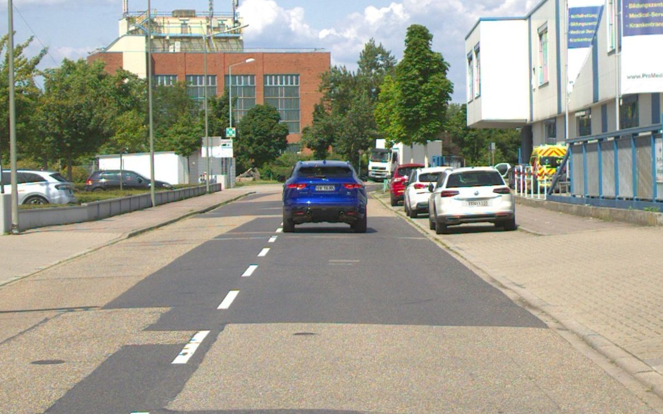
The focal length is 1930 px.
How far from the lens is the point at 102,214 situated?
54.3m

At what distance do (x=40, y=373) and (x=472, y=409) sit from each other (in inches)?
161

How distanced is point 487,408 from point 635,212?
1165 inches

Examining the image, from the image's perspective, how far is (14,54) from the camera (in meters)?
53.1

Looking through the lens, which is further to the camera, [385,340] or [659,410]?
[385,340]

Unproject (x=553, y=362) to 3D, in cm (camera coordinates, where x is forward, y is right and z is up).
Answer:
(1617, 186, -130)

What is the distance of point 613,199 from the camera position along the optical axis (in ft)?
156

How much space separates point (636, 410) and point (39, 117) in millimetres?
41382

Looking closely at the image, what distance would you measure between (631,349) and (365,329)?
302 cm

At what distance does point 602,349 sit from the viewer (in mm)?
17459

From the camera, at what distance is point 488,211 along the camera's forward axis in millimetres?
43315

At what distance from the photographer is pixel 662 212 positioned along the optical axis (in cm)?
3876

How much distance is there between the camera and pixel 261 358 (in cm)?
1603

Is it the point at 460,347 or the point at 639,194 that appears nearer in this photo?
the point at 460,347

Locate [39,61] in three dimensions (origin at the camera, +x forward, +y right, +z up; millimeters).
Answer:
(53076, -8059, 3987)

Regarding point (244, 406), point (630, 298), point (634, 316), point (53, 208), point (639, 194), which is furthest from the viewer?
point (53, 208)

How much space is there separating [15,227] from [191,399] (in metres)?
32.2

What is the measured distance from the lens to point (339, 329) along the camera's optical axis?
19.0 m

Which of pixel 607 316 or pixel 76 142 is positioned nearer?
pixel 607 316

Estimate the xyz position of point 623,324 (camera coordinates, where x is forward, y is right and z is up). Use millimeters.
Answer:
(19530, 2963, -1181)

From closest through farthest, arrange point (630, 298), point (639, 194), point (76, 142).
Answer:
point (630, 298)
point (639, 194)
point (76, 142)

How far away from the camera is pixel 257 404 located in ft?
42.7

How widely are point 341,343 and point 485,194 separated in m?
26.2
